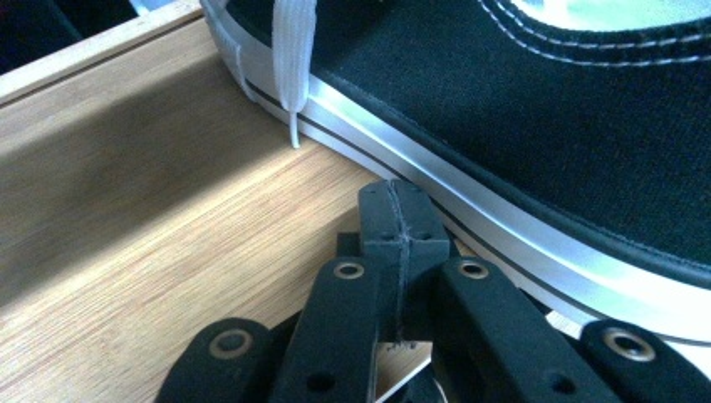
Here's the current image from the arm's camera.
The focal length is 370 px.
- So how far away from us is point (379, 259) in this picture? (Unit: cm)
- 7.8 cm
- Has point (559, 177) got more than 3.5 cm of space between it and the camera? (yes/no)
- Yes
- I'd like the distance from the camera to point (158, 84). (Unit: cm)
- 17.4 cm
- Point (94, 113) — depth? (Unit: cm)
- 16.8 cm
- Which is closest to the camera between point (562, 274) and point (646, 333)?
- Point (646, 333)
- Check whether the distance from the camera to point (638, 240) is below 4 cm. (yes/no)
- No
